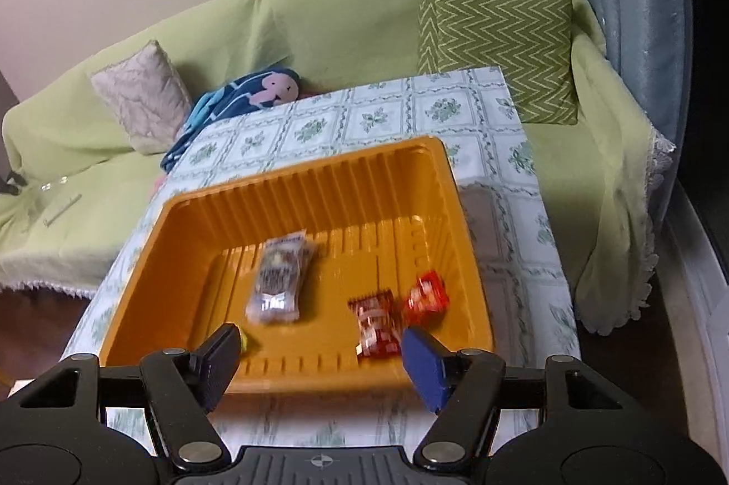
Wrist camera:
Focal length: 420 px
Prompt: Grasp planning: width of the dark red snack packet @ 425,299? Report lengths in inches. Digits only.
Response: 1.3

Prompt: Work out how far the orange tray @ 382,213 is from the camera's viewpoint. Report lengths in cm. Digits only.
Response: 37.2

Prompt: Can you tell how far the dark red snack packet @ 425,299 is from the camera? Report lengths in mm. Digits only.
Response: 270

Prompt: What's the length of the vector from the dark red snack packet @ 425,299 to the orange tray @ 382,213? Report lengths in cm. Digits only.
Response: 12.0

